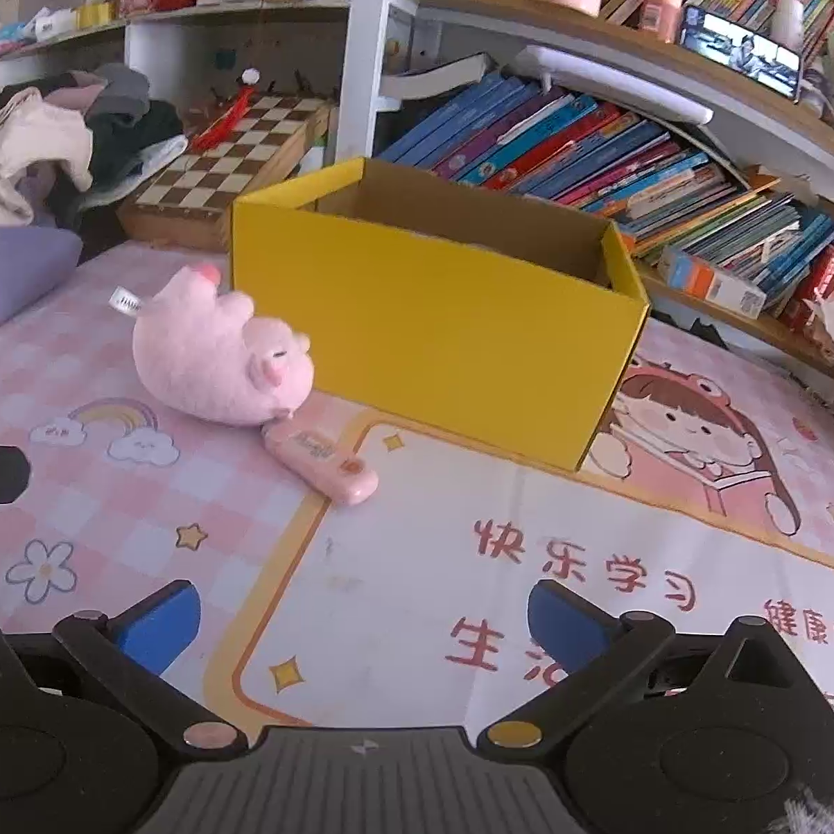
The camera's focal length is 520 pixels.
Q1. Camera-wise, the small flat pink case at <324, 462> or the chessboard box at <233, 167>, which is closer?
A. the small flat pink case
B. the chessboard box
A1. A

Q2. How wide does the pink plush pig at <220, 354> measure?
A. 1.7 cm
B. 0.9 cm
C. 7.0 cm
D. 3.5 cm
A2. C

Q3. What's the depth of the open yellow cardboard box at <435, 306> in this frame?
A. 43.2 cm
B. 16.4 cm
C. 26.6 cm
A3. C

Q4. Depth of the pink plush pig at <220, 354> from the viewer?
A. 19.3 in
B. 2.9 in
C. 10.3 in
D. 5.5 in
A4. C

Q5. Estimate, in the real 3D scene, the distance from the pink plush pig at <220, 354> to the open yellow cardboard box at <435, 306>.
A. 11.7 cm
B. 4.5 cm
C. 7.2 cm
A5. A

